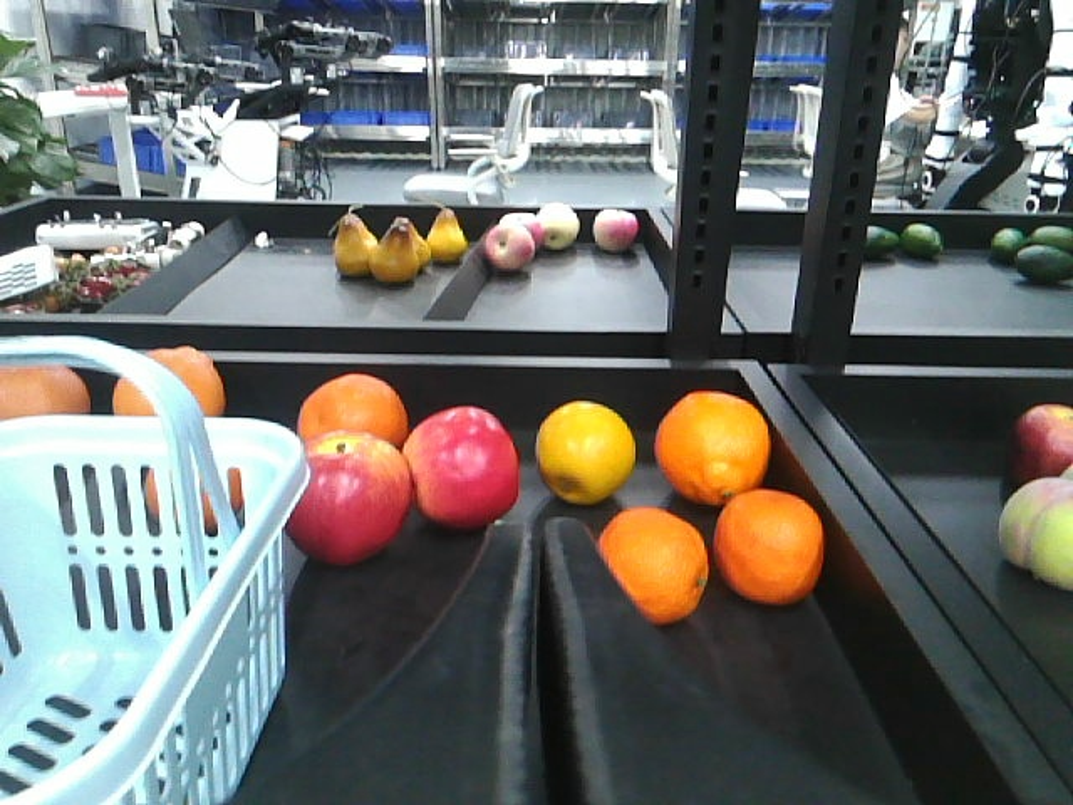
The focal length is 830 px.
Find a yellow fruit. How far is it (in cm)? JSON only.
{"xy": [585, 450], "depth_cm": 67.8}
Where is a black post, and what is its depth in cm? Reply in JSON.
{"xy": [708, 168], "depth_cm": 78.0}
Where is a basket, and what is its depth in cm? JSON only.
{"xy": [170, 433], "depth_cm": 31.8}
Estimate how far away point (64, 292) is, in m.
1.15
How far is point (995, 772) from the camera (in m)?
0.38
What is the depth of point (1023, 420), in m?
0.76
